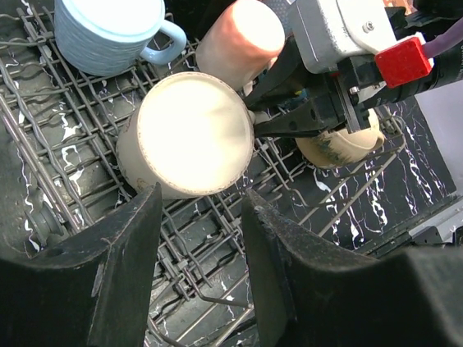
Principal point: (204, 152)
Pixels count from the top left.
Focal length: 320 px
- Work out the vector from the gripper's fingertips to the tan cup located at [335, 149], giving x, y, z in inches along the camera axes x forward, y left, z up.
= (10.8, -6.9, 0.9)
